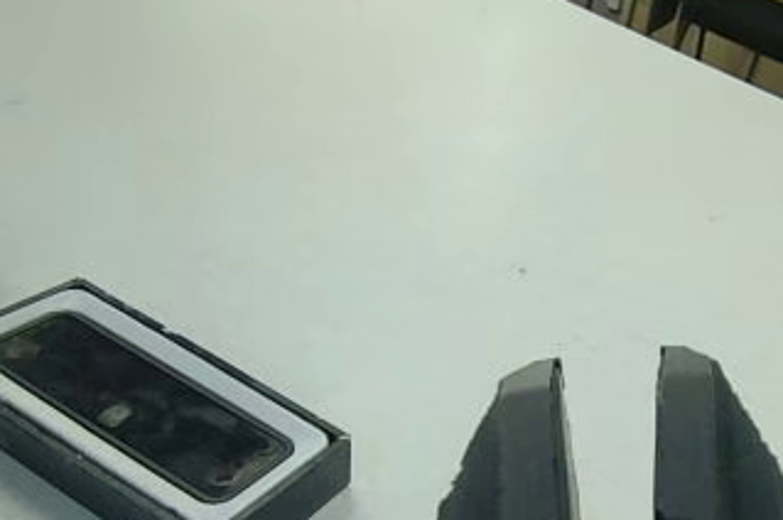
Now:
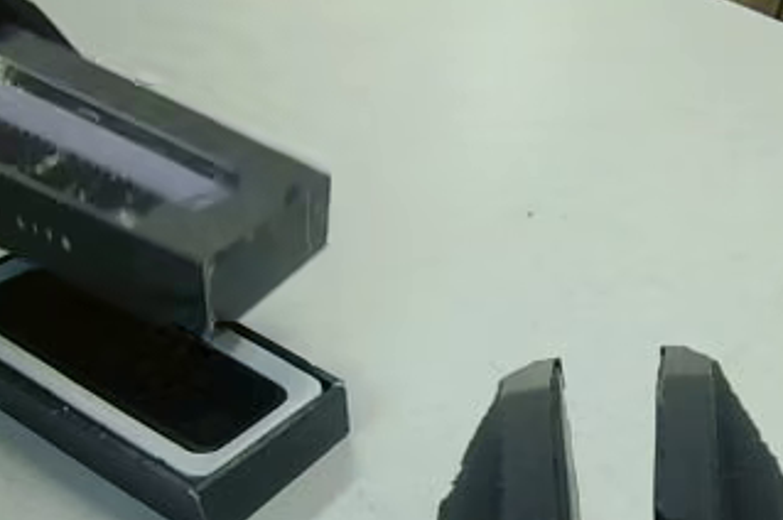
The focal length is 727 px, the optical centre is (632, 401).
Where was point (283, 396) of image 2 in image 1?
[291, 448]
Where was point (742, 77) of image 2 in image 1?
[722, 141]
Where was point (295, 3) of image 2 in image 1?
[296, 54]
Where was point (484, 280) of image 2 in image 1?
[479, 335]
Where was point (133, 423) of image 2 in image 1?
[147, 473]
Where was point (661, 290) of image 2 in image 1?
[646, 348]
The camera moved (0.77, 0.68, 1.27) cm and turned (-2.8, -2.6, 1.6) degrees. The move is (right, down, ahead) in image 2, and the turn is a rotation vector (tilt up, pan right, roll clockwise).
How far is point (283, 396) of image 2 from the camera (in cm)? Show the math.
In image 1: (291, 448)
Lens distortion: small
With the camera's turn undone = (291, 448) rotated by (2.8, 2.6, -1.6) degrees = (332, 421)
Disparity in x = 332 − 283 = 49 px
Pixels from centre = 332 − 632 = -300 px
Depth = (focal length × move right − pixels from centre × move ahead) / disparity = (727 × 0.77 − (-300) × 1.27) / 49 = (559.79 − (-381)) / 49 = 940.79 / 49 = 19.2 cm
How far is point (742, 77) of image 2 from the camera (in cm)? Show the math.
In image 1: (722, 141)
Lens distortion: small
With the camera's turn undone = (722, 141) rotated by (2.8, 2.6, -1.6) degrees = (750, 95)
Disparity in y = 95 − 77 = 18 px
Pixels from centre = 95 − 401 = -306 px
Depth = (focal length × move down − pixels from centre × move ahead) / disparity = (727 × 0.68 − (-306) × 1.27) / 18 = (494.36 − (-388.62)) / 18 = 882.98 / 18 = 49.1 cm
